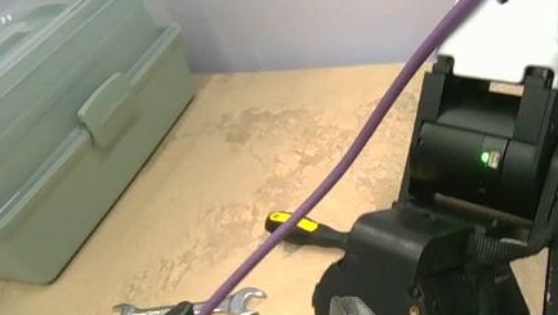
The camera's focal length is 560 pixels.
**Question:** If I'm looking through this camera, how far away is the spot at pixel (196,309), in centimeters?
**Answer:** 54 cm from the camera.

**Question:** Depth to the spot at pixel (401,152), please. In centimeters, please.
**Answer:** Around 65 cm.

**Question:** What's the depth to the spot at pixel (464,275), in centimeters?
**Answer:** Approximately 24 cm.

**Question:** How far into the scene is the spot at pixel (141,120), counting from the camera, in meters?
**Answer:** Depth: 0.77 m.

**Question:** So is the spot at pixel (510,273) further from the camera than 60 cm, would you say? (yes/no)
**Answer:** no

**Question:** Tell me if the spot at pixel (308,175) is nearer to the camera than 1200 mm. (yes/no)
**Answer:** yes

